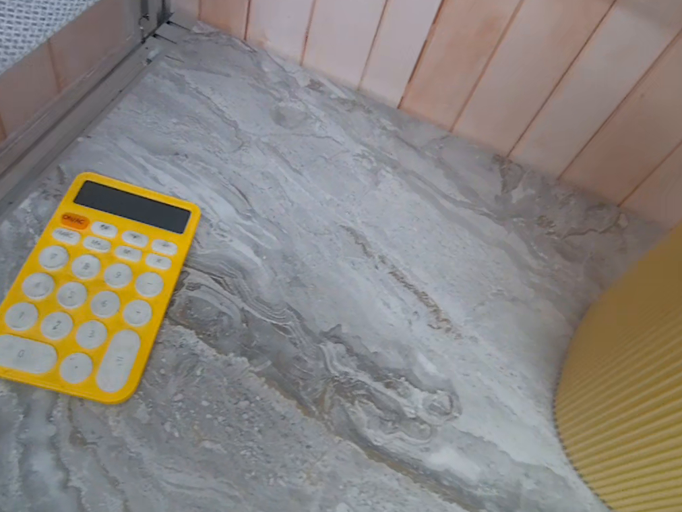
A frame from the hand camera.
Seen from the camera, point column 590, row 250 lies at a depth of 450 millimeters.
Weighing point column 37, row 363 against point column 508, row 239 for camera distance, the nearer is point column 37, row 363.
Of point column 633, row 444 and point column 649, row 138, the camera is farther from point column 649, row 138.
